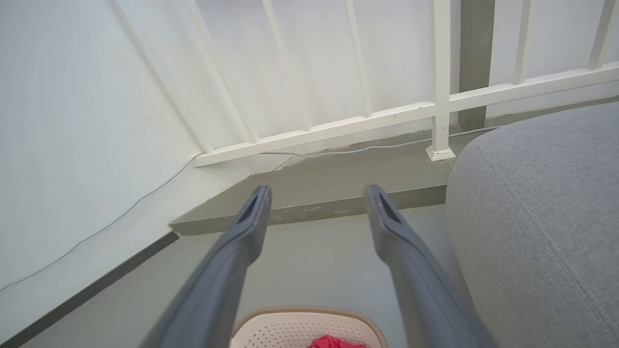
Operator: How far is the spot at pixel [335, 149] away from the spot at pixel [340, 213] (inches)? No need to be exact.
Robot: The spot at pixel [335, 149] and the spot at pixel [340, 213] are 12 inches apart.
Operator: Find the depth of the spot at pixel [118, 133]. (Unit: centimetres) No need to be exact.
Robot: From where the picture was taken, the spot at pixel [118, 133] is about 70 centimetres away.
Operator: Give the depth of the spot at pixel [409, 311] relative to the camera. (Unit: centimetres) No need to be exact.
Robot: In camera coordinates, the spot at pixel [409, 311] has a depth of 6 centimetres.
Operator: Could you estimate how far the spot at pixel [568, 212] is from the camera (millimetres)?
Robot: In this image, the depth of the spot at pixel [568, 212] is roughly 217 millimetres.
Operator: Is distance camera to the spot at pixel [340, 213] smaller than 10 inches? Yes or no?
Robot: no
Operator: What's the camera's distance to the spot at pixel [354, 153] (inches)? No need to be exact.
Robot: Along the camera's viewing axis, the spot at pixel [354, 153] is 35 inches out.
